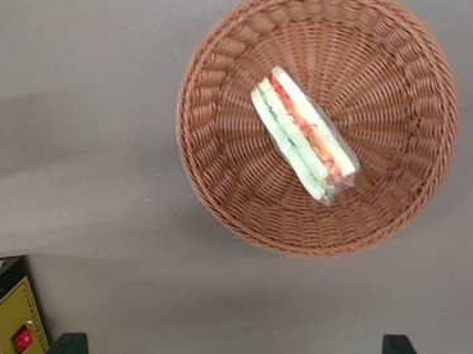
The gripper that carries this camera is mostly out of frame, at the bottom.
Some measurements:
Does the ray from the fingers go within 0.04 metres of the sandwich at (305,135)? Yes or no?
No.
In the hand cam, gripper up or down to aim squarely at the basket at (400,87)? Answer in a sentence.
The answer is up.
How far apart sideways are the gripper tips and the basket at (400,87), and in what direction (meters)? Tell me briefly.
Should be 0.150 metres to the right.
Along the tool's pointing axis, how far past the tip is the basket at (400,87) (meters)? Tell me briefly.
Approx. 0.401 metres.
What's the camera depth reading for the sandwich at (305,135) (meters)? Tell me briefly.
Looks like 0.482 metres.
